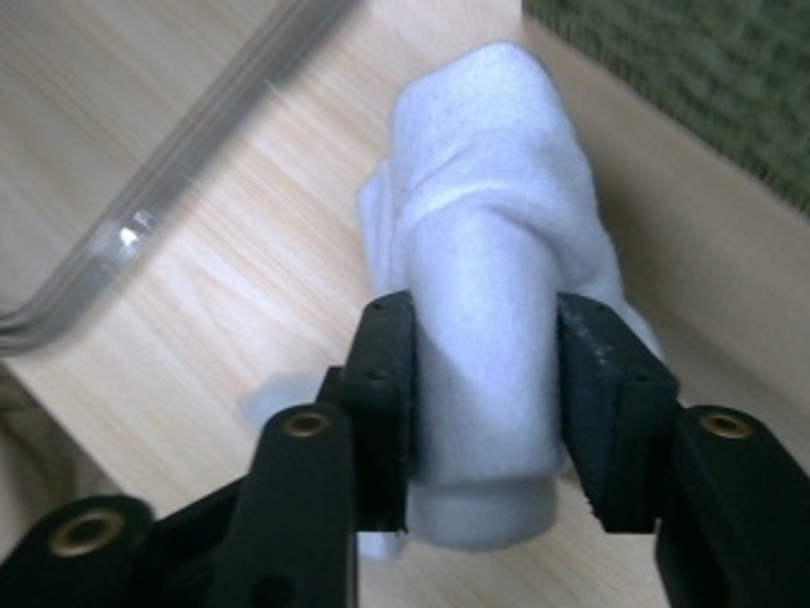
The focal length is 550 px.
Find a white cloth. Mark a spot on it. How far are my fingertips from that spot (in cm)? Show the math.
Where the fingertips would meet: at (477, 335), depth ≈ 11.2 cm
White cloth: at (484, 236), depth ≈ 8.8 cm
Ahead = object depth - fingertip depth = 8.8 - 11.2 = -2.4 cm
Right of the fingertips ≈ -0.1 cm
Down from the fingertips ≈ -1.7 cm
Total distance = √(ahead² + right² + down²) = √((-2.4)² + (-0.1)² + (-1.7)²) = 2.9 cm
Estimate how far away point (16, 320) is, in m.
0.173
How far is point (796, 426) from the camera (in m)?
0.144
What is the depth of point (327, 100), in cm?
17.0
